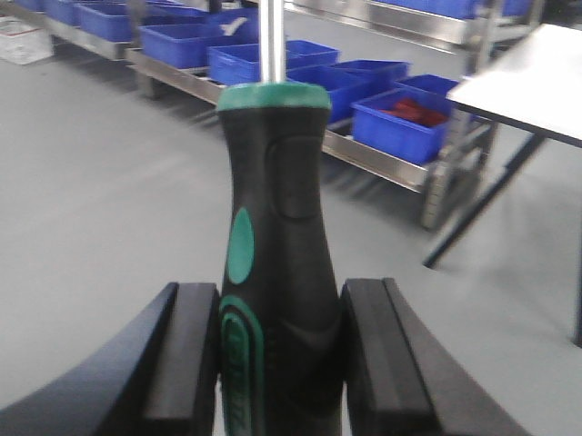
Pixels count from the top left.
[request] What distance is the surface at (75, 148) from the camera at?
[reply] 7.6 ft.
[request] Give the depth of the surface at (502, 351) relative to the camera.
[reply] 4.7 ft.
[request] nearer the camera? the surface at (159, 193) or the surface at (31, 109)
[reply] The surface at (159, 193).
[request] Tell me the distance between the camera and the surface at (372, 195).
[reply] 6.9 ft.
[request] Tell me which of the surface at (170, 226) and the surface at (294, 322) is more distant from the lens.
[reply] The surface at (170, 226).
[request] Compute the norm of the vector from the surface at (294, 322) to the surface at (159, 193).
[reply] 6.7 ft.
